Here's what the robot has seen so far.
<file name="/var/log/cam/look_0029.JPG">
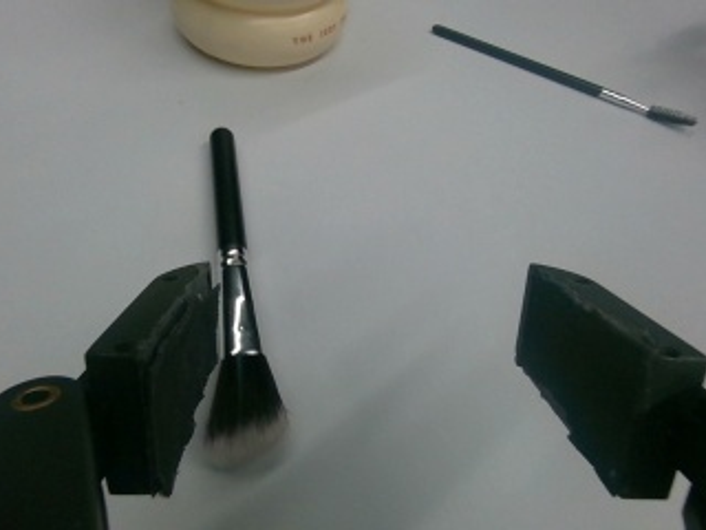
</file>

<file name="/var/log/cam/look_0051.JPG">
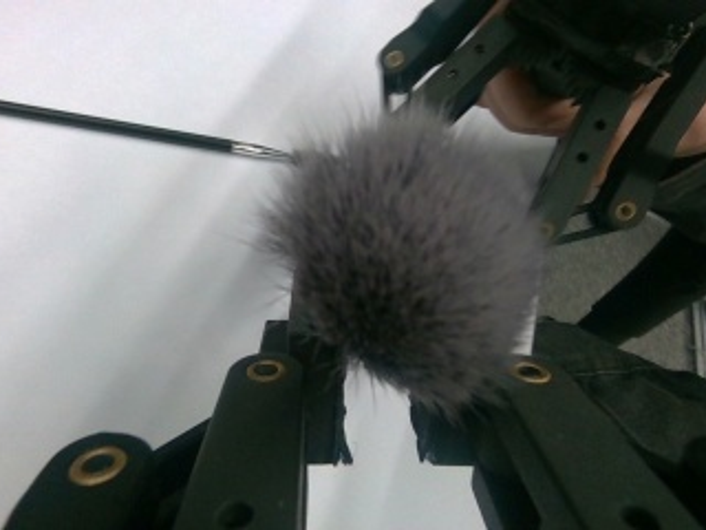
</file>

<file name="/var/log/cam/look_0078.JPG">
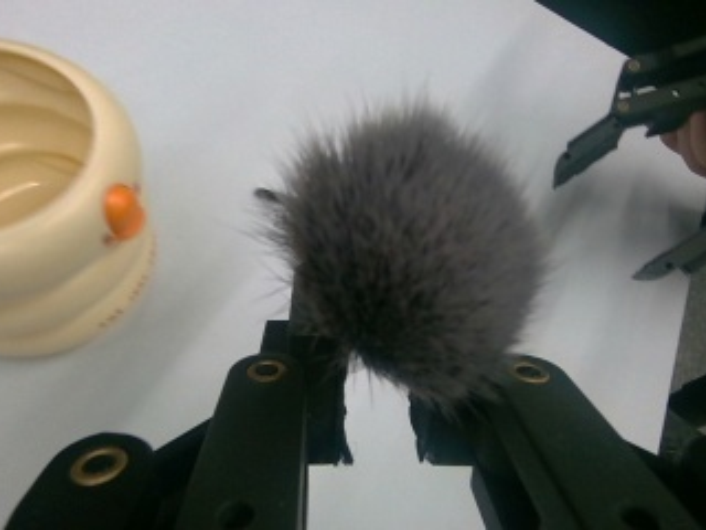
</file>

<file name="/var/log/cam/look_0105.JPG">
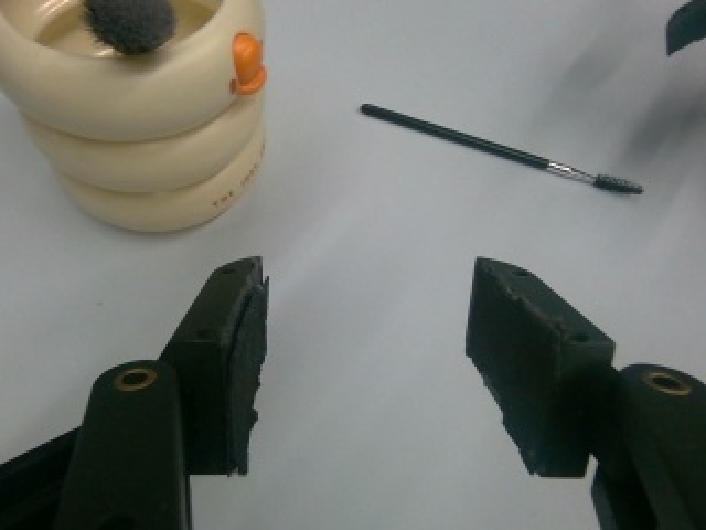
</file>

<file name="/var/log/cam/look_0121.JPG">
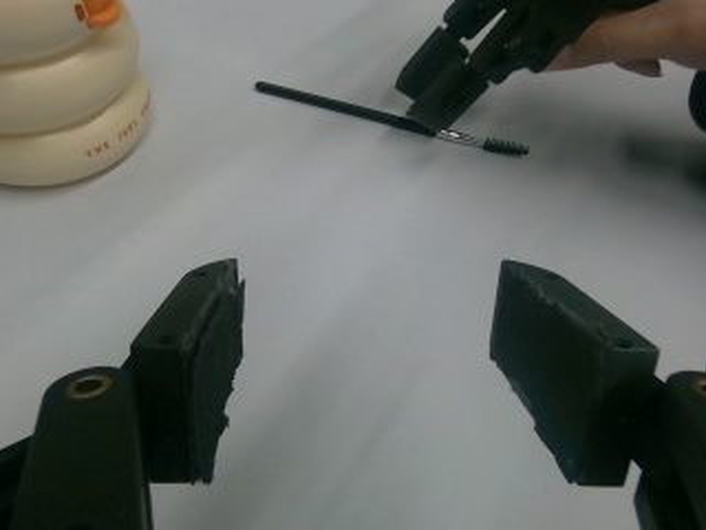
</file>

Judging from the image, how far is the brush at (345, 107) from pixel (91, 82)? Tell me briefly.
About 14.5 cm.
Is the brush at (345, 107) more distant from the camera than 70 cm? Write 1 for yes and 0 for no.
0
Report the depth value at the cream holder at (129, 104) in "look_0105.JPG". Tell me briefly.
I'd estimate 15.3 cm.
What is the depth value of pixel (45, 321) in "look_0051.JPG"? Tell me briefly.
Roughly 17.6 cm from the viewpoint.
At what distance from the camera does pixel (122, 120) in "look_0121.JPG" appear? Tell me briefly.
That's 22.2 cm.
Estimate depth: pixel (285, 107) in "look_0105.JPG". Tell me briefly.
Somewhere near 27.9 cm.
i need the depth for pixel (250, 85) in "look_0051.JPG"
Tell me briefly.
Estimated at 26.3 cm.
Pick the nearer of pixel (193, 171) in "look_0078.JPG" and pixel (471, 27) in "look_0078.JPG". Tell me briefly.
Pixel (193, 171) in "look_0078.JPG", by the look of it.
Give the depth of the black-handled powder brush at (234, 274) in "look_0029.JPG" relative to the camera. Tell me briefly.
I'd estimate 18.3 cm.
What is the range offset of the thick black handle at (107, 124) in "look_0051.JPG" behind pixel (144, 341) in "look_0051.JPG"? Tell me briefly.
Depth difference is 3.7 cm.
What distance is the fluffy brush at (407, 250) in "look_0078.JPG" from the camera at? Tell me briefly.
Roughly 7.0 cm from the viewpoint.
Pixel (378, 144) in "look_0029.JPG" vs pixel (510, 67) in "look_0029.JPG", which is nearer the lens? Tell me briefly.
Closer: pixel (378, 144) in "look_0029.JPG"
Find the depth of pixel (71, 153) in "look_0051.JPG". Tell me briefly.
Close to 21.1 cm.
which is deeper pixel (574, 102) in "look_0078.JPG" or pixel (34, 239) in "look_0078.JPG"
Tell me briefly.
Pixel (574, 102) in "look_0078.JPG", I'd say.
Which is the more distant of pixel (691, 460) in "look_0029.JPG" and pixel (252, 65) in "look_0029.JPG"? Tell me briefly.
Pixel (252, 65) in "look_0029.JPG" is deeper.
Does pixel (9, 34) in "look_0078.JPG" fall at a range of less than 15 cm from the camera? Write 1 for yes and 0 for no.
0
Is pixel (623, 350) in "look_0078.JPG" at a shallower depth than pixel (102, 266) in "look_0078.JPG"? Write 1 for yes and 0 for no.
0
